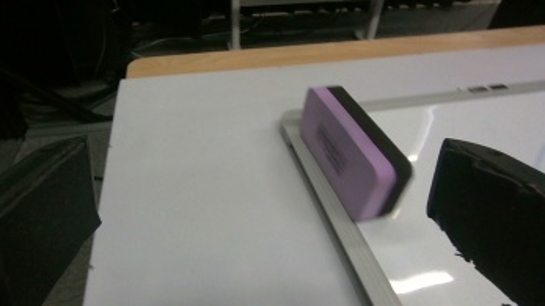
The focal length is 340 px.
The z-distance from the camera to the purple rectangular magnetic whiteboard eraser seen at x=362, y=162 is 22.4 cm.
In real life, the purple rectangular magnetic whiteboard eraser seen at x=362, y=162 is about 11.0 cm long.
